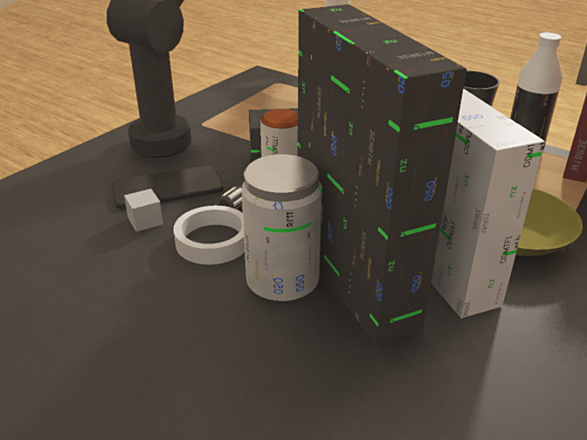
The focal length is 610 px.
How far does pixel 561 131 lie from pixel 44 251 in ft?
7.642

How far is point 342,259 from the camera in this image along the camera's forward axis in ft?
2.187

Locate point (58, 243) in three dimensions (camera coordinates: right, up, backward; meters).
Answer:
(-0.297, -0.029, -0.784)

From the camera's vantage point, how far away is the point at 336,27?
1.898 ft

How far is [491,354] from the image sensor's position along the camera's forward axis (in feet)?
2.051

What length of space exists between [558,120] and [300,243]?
7.696 feet

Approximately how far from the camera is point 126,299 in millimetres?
696

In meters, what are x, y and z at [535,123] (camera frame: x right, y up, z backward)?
(0.372, 0.148, -0.931)

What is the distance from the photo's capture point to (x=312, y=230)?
2.130ft

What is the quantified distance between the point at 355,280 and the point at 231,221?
8.92 inches

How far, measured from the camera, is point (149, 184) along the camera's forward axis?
0.888 meters

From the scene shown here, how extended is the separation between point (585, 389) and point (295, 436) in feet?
0.939

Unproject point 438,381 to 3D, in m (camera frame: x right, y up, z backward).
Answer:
(0.141, -0.159, -0.596)

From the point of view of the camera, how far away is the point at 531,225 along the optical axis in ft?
2.659

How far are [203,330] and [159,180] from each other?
1.036 ft

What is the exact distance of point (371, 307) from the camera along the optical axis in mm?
625

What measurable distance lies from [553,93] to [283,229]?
52.5 centimetres

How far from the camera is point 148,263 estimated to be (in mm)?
751
